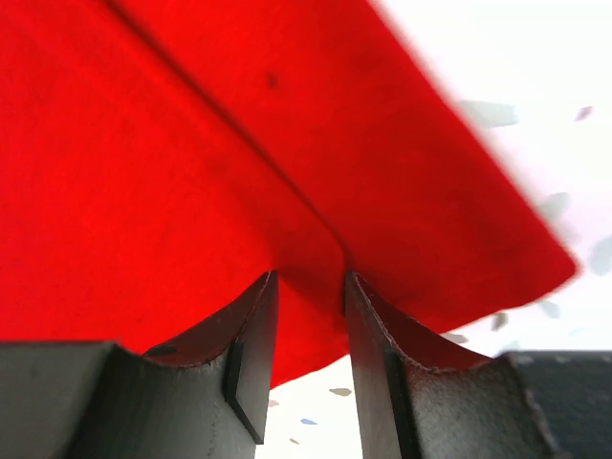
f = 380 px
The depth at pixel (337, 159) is 14cm.
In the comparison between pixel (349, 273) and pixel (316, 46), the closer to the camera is pixel (316, 46).
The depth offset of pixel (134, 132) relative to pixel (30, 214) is -4cm.
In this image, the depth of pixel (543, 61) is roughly 10cm.
